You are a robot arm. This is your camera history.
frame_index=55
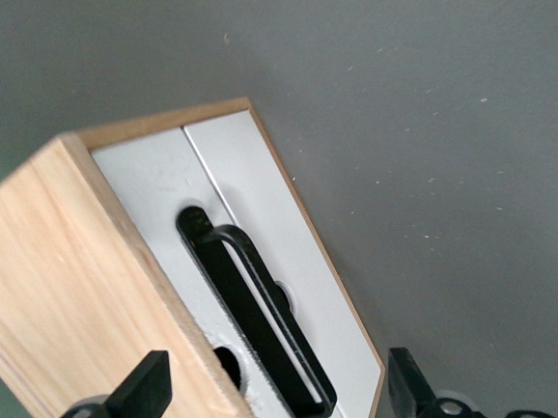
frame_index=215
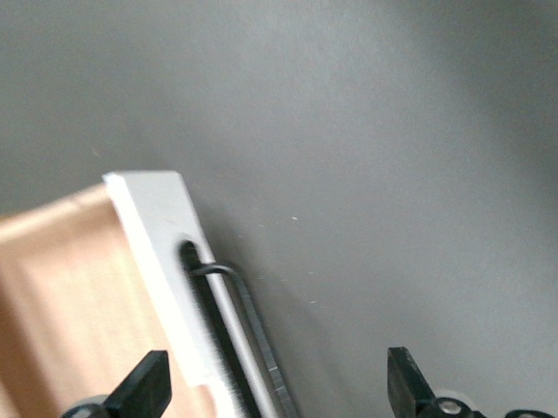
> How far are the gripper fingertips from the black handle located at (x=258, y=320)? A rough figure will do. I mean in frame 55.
9 cm
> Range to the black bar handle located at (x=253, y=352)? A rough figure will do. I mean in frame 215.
27 cm
